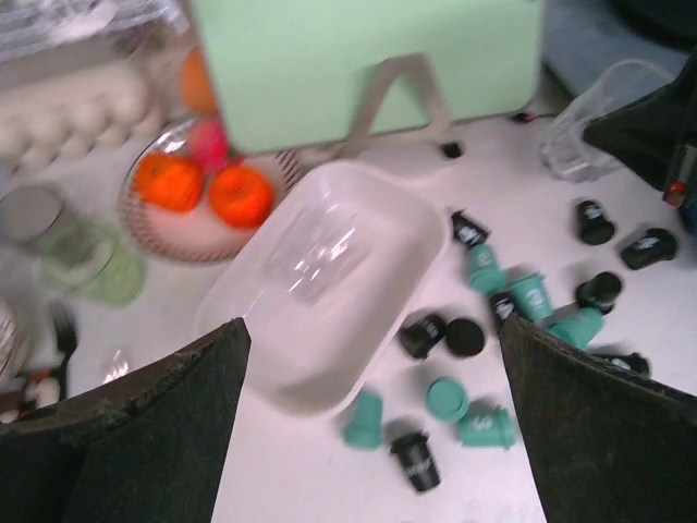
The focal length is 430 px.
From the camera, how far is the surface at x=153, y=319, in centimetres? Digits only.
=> 44.8
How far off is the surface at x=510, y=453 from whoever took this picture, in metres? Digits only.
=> 0.369
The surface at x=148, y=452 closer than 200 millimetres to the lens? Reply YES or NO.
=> YES.
